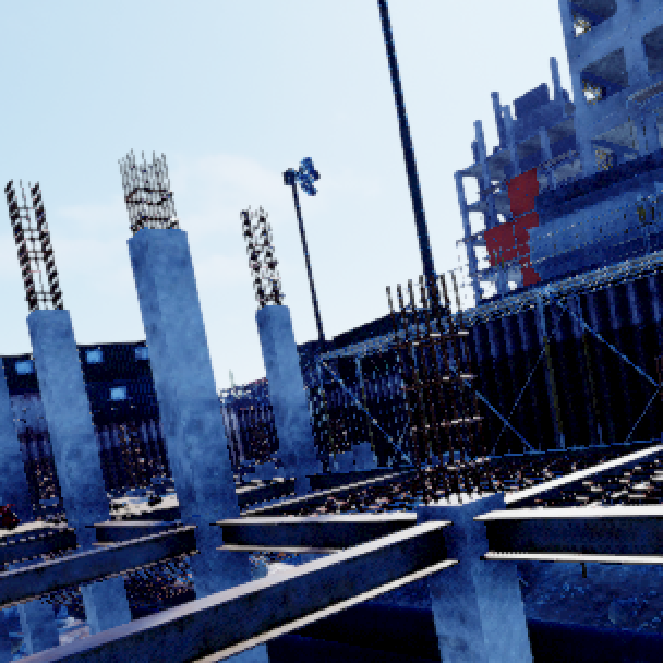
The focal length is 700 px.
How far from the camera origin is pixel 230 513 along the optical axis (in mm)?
10091

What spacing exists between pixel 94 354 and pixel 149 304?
36699 mm

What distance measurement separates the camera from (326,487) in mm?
16387

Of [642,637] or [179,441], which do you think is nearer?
[642,637]

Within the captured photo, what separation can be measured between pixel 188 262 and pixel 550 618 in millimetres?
9060

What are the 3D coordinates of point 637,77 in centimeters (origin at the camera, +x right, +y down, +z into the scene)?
(1703, -1372, 3889)

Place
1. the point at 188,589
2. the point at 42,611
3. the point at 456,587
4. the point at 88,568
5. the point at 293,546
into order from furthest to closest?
1. the point at 42,611
2. the point at 188,589
3. the point at 88,568
4. the point at 293,546
5. the point at 456,587

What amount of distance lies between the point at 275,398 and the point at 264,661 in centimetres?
812

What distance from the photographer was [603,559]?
4.96m

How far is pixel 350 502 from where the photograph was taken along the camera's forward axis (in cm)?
1019

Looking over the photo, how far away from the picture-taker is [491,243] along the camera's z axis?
246 ft

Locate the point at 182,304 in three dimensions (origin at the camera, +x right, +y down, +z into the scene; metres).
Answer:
(-2.00, -0.28, 10.45)

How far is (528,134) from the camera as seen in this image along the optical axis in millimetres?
78264

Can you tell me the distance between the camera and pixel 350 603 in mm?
5250

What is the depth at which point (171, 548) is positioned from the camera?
32.1 feet

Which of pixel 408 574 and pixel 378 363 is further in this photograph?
pixel 378 363

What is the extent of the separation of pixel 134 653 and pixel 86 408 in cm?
1057

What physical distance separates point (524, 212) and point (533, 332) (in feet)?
191

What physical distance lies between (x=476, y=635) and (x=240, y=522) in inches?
169

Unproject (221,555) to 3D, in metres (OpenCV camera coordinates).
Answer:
(-1.52, 3.21, 9.86)

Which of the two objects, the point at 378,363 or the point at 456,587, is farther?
the point at 378,363

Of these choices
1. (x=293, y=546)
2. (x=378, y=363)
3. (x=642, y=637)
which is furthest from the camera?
(x=378, y=363)

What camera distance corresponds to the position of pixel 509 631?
19.5 feet
